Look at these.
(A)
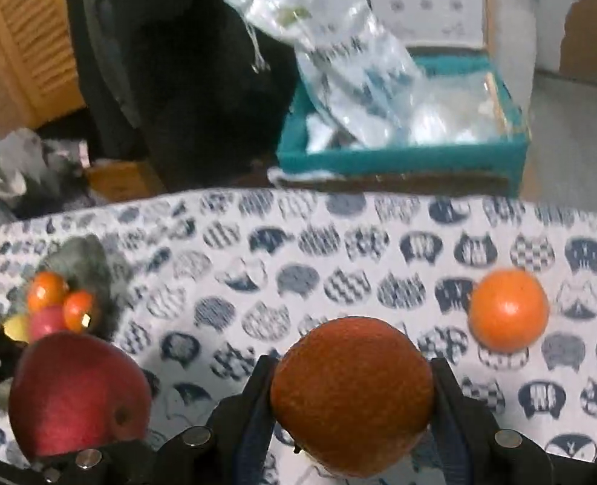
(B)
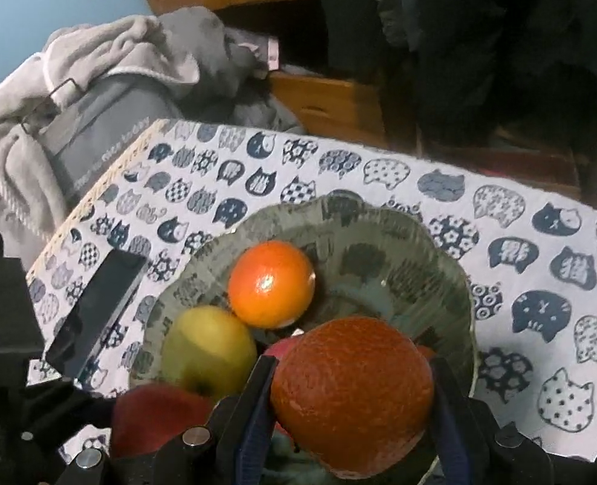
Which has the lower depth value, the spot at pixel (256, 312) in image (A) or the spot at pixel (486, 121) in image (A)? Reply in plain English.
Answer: Weighing the spot at pixel (256, 312) in image (A) against the spot at pixel (486, 121) in image (A) for camera distance, the nearer is the spot at pixel (256, 312) in image (A).
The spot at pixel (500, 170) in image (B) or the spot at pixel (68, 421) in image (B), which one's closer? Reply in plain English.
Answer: Between the spot at pixel (68, 421) in image (B) and the spot at pixel (500, 170) in image (B), the one more in the foreground is the spot at pixel (68, 421) in image (B).
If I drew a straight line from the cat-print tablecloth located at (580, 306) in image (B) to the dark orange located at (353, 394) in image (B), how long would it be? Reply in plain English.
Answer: The actual distance between the cat-print tablecloth located at (580, 306) in image (B) and the dark orange located at (353, 394) in image (B) is close to 19.8 cm.
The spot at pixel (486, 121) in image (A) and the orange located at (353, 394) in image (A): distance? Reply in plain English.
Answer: The estimated distance from the orange located at (353, 394) in image (A) to the spot at pixel (486, 121) in image (A) is 48.8 cm.
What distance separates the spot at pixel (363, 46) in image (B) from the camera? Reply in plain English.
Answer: The distance from the camera to the spot at pixel (363, 46) in image (B) is 52.0 cm.
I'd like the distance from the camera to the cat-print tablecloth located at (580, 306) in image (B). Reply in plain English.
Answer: Along the camera's viewing axis, the cat-print tablecloth located at (580, 306) in image (B) is 18.8 cm out.
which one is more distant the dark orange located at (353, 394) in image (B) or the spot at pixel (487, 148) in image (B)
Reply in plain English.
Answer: Of the dark orange located at (353, 394) in image (B) and the spot at pixel (487, 148) in image (B), the one sitting further away is the spot at pixel (487, 148) in image (B).
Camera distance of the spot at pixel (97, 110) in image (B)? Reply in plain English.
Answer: From the lens, the spot at pixel (97, 110) in image (B) is about 48.6 cm away.
